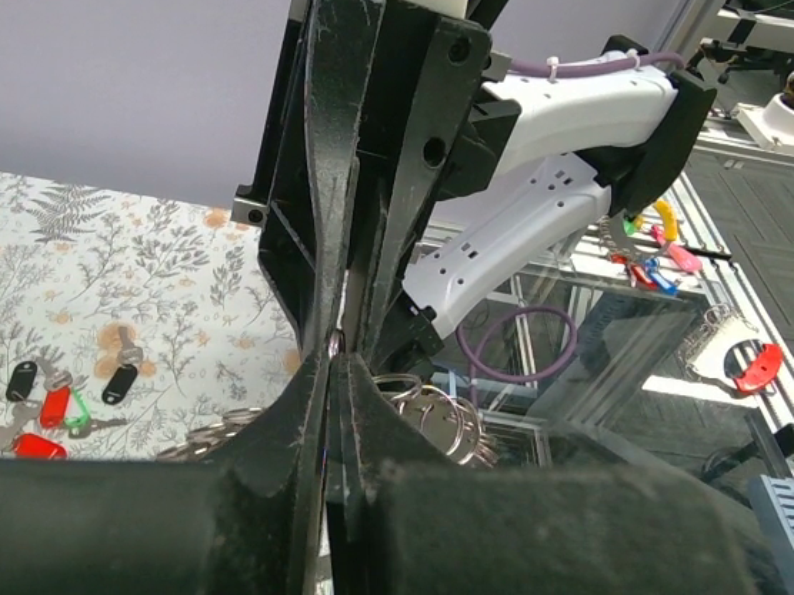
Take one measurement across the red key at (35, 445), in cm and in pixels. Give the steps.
True size ≈ 4.3 cm
Endpoints: (15, 444), (63, 448)
Size in pixels = √((63 − 15)² + (448 − 444)²) = 48 px
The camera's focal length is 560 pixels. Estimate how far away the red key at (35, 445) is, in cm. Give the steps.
Depth = focal length × true size ÷ size in pixels = 560 × 4.3 ÷ 48 = 50.2 cm
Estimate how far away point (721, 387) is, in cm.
68.6
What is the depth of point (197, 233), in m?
0.733
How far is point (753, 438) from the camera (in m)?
0.639
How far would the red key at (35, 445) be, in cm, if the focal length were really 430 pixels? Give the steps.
Depth = focal length × true size ÷ size in pixels = 430 × 4.3 ÷ 48 = 38.5 cm
